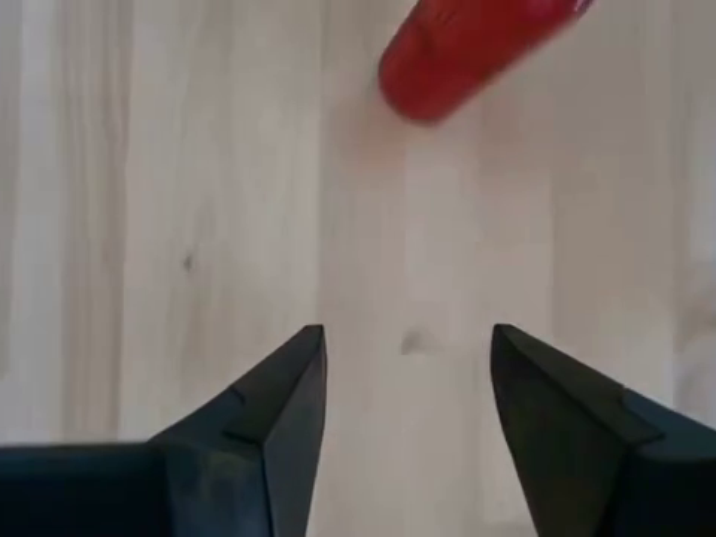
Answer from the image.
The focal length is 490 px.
The distance between the lens and the spot at <412, 476> is 26 cm.
From the lens, the spot at <521, 81> is about 29 cm away.
The estimated depth of the spot at <24, 136> from the camera is 22 cm.
distance from the spot at <543, 275> to the spot at <24, 136> is roughly 28 cm
The depth of the spot at <202, 208> is 24 cm.
The camera sees the spot at <424, 343> at a depth of 27 cm.
The spot at <543, 275> lies at roughly 29 cm from the camera.
